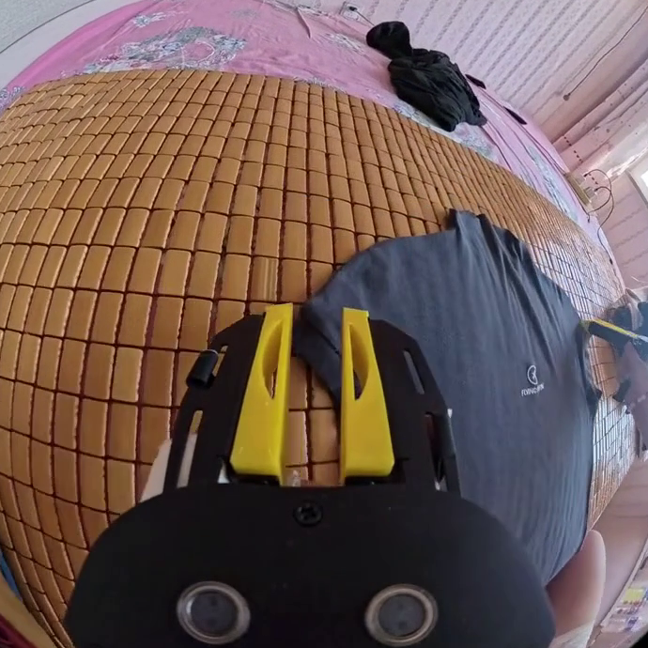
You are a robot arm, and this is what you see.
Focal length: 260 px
Out of the point at 390,125 and the point at 297,114, the one further from the camera is the point at 390,125.
The range from the camera to the point at 252,256 is 18.8 centimeters.
Of the point at 547,284 and the point at 231,358, the one with the larger depth is the point at 547,284.
